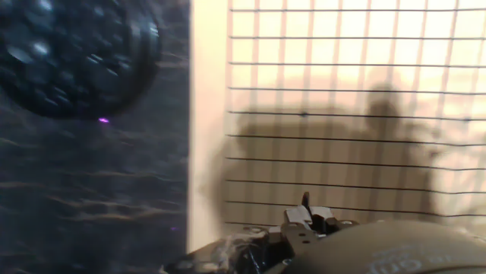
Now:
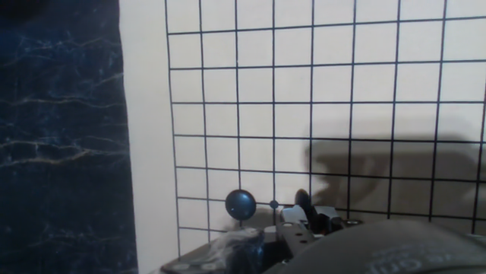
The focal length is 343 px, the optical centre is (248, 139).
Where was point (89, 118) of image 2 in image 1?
[160, 188]
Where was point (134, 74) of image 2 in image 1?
[199, 159]
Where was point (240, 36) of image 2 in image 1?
[279, 141]
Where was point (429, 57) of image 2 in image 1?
[397, 163]
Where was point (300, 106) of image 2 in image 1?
[317, 186]
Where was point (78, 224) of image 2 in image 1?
[145, 262]
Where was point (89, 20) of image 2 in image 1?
[165, 121]
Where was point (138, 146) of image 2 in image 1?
[198, 208]
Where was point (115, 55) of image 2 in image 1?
[184, 146]
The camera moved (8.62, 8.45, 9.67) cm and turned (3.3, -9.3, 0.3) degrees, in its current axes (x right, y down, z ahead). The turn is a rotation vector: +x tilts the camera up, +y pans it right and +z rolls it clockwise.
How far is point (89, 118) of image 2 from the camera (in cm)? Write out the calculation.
In image 1: (160, 188)
Lens distortion: small
Without the rotation = (160, 188) rotated by (-3.3, 9.3, -0.3) degrees = (217, 207)
Disparity in x = 217 − 89 = 128 px
Pixels from centre = 217 − 248 = -31 px
Depth = (focal length × move right − pixels from centre × move ahead) / disparity = (343 × 8.62 − (-31) × 9.67) / 128 = (2956.66 − (-299.77)) / 128 = 3256.43 / 128 = 25.4 cm
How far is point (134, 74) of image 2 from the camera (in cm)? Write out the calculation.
In image 1: (199, 159)
Lens distortion: small
Without the rotation = (199, 159) rotated by (-3.3, 9.3, -0.3) degrees = (255, 179)
Disparity in x = 255 − 134 = 121 px
Pixels from centre = 255 − 248 = 7 px
Depth = (focal length × move right − pixels from centre × move ahead) / disparity = (343 × 8.62 − 7 × 9.67) / 121 = (2956.66 − 67.69) / 121 = 2888.97 / 121 = 23.9 cm
